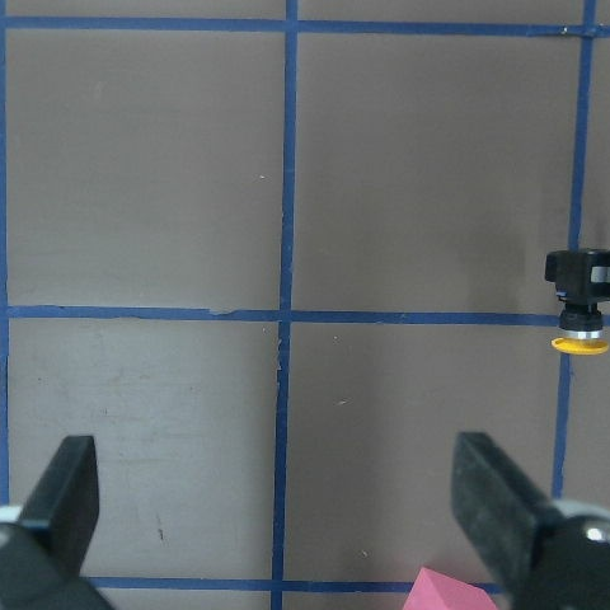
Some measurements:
To bring the tool in line with the yellow cap near x=581, y=346, nudge it right.
The forward offset of the yellow cap near x=581, y=346 from the gripper's fingertips along the approach axis is 29.7 cm.
